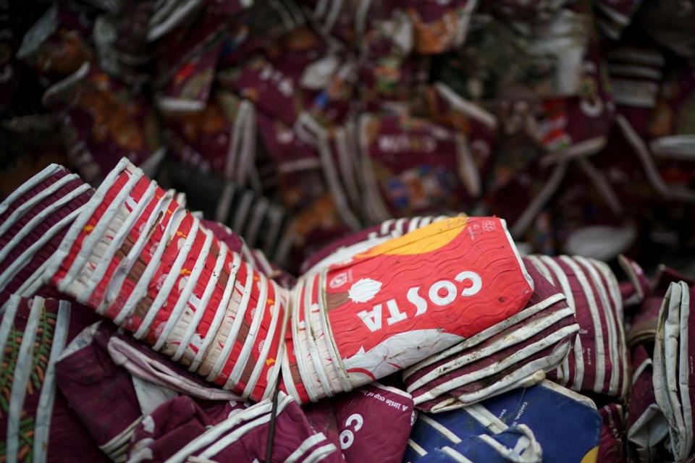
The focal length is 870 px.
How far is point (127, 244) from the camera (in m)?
0.43
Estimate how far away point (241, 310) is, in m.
0.46
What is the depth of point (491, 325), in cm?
45.4
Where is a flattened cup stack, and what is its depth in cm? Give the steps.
Position in the image: (401, 304)
Endpoints: (284, 358), (514, 249)
Apparent size = sqrt((514 - 284)^2 + (358 - 249)^2) = 255 px
Physical size: about 13.5 cm
Depth = focal length * physical size / apparent size = 870 * 13.5 / 255 = 46.1 cm
